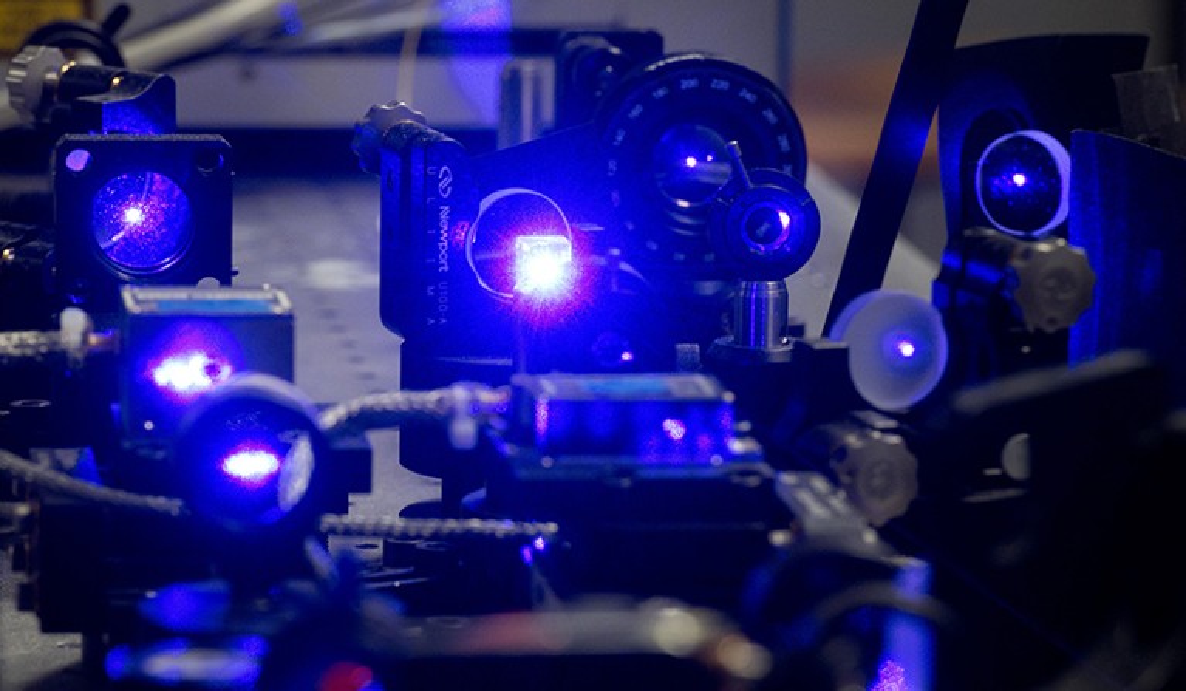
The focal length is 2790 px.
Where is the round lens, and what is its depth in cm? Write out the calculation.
Position in the image: (1024, 183)
Endpoints: (1024, 235), (1025, 130)
Size in the image = sqrt((1025 - 1024)^2 + (235 - 130)^2) = 105 px
Physical size: about 2.5 cm
Distance from the camera = focal length * physical size / size in the image = 2790 * 2.5 / 105 = 66.4 cm
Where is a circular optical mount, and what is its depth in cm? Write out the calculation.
Position in the image: (688, 152)
Endpoints: (630, 251), (739, 65)
Size in the image = sqrt((739 - 630)^2 + (251 - 65)^2) = 216 px
Physical size: about 5.3 cm
Distance from the camera = focal length * physical size / size in the image = 2790 * 5.3 / 216 = 68.5 cm
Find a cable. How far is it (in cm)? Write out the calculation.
Position in the image: (436, 527)
Endpoints: (322, 524), (557, 531)
Size in the image = sqrt((557 - 322)^2 + (531 - 524)^2) = 235 px
Physical size: about 4.6 cm
Distance from the camera = focal length * physical size / size in the image = 2790 * 4.6 / 235 = 54.6 cm
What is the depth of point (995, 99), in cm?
68.7
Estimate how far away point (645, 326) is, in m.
0.654
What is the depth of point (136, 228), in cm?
62.0
